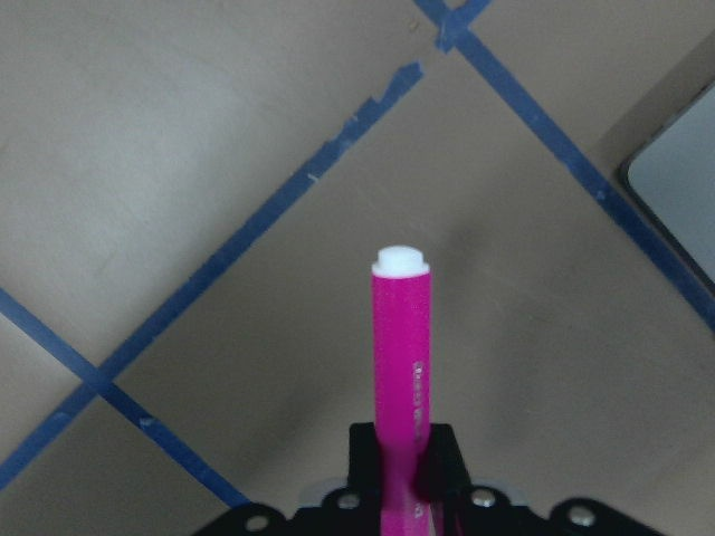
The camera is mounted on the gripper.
<question>What's the as-the-crow-flies distance from the spot at pixel x=155, y=262 to the spot at pixel x=650, y=465? In inches, please. No need to be exact.</question>
<answer>roughly 11 inches</answer>
<question>Distance of the spot at pixel x=370, y=126 from the lens? In inches, please. No need to be exact.</question>
<answer>roughly 9 inches</answer>
<question>Distance of the spot at pixel x=293, y=493 from the lens? In inches, please. No need to be exact.</question>
<answer>roughly 11 inches</answer>
<question>Check whether the distance from the camera to the spot at pixel x=579, y=255 is below 6 inches. True or false?</question>
<answer>false</answer>
<question>How far are the spot at pixel x=317, y=190 and the spot at pixel x=293, y=493 from each other? In inches, please. No need to be exact.</question>
<answer>roughly 6 inches</answer>
<question>Checking: how far is the spot at pixel x=11, y=257 from the spot at pixel x=370, y=126? In inches, please. No need to be exact.</question>
<answer>roughly 7 inches</answer>
<question>Give me the depth of the spot at pixel x=155, y=262. In inches, please. No need to be exact.</question>
<answer>roughly 10 inches</answer>
<question>What's the distance to the spot at pixel x=317, y=190 from the camera position? In inches, please. No need to be exact.</question>
<answer>roughly 9 inches</answer>
